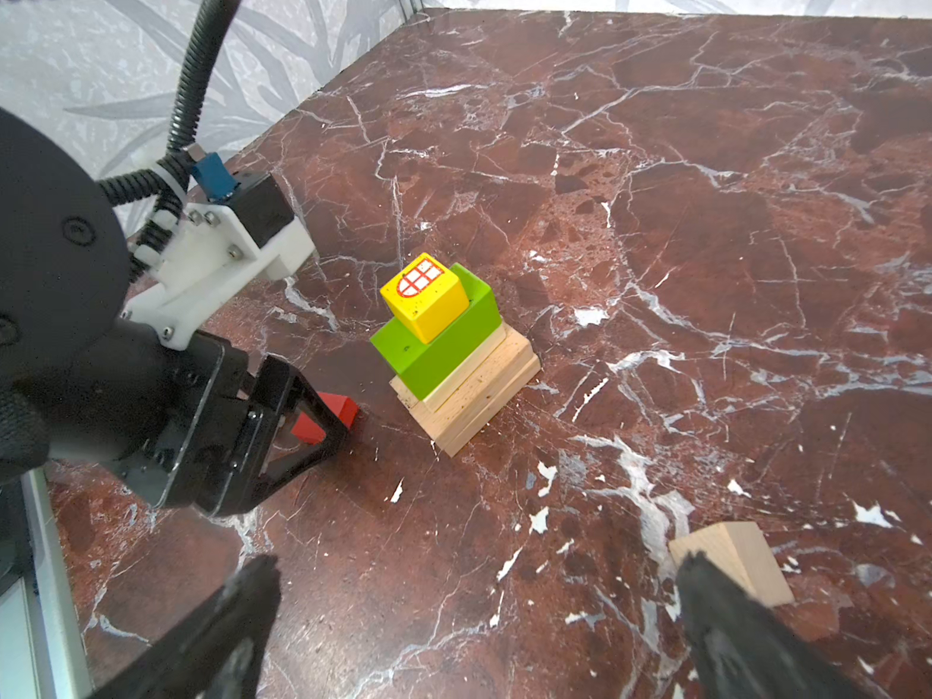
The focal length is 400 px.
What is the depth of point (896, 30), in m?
0.327
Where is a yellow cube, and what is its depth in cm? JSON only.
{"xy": [424, 293], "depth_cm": 18.2}
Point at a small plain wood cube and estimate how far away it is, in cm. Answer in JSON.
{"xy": [733, 541], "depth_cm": 16.5}
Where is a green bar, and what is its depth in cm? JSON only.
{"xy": [424, 365], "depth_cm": 19.7}
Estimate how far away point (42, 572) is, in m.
0.272
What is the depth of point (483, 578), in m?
0.200
